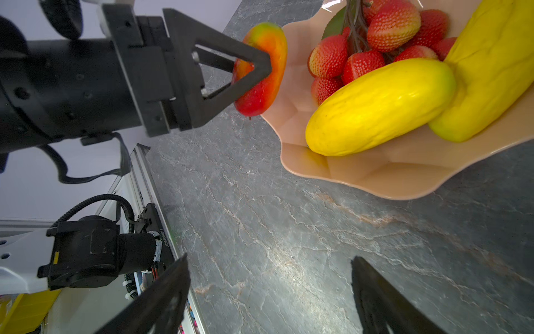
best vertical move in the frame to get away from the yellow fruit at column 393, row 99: down
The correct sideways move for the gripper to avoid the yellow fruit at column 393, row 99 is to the left.
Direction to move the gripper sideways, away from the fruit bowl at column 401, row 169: left.
